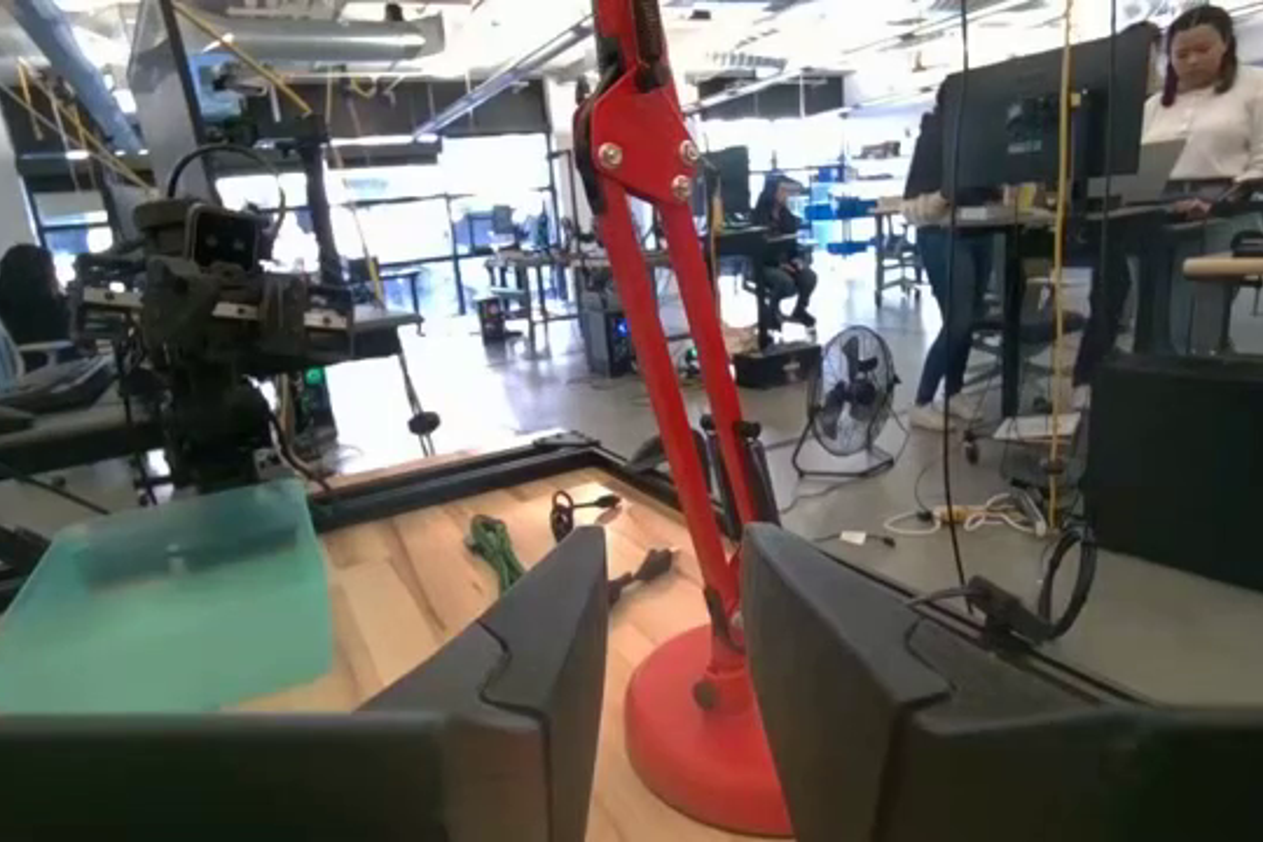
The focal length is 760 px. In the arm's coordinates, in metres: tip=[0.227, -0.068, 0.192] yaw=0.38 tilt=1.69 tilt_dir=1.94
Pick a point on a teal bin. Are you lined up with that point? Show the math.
Teal bin: at (101, 653)
Where the gripper would land if lowered straight down: below the picture
Error right in the picture ≈ -0.307 m
Error up in the picture ≈ 0.273 m
Picture right, in the arm's axes = (cos(yaw), sin(yaw)) = (cos(0.38), sin(0.38)) = (0.929, 0.371)
Picture up, in the arm's axes = (-sin(yaw), cos(yaw)) = (-0.371, 0.929)
Move = error right * picture right + error up * picture up = -0.307 * (0.929, 0.371) + 0.273 * (-0.371, 0.929) = (-0.386, 0.140) m
Target = tip + move = (0.227, -0.068) + (-0.386, 0.140) = (-0.159, 0.072) m
Distance to move = sqrt((-0.386)^2 + 0.140^2) = 0.411 m
Lined up (within 0.02 m)? 0.411 >= 0.02, so no
